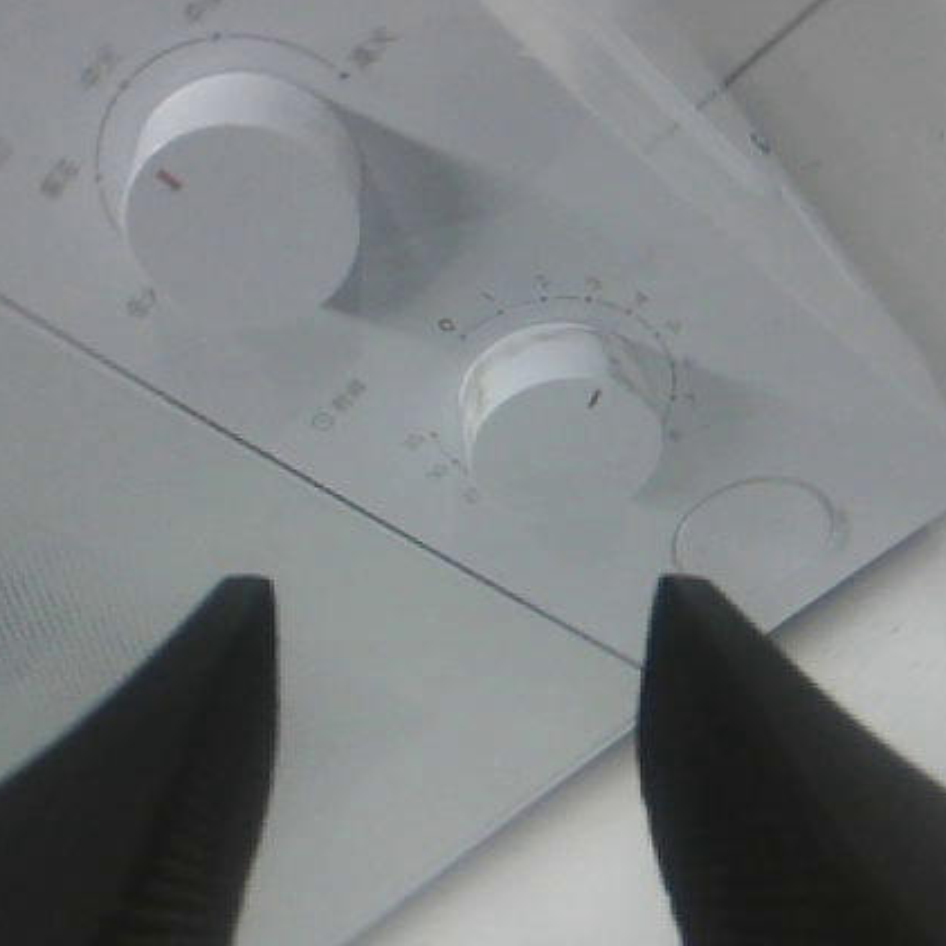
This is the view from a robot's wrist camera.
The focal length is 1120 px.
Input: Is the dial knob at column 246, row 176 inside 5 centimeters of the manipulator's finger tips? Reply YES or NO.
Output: NO
